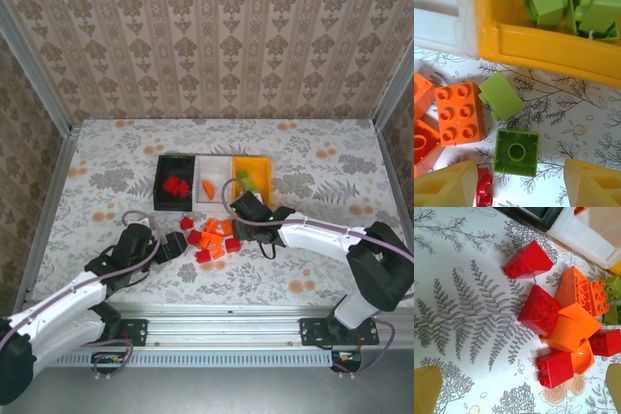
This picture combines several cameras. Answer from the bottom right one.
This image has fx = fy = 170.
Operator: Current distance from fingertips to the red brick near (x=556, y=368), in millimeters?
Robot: 96
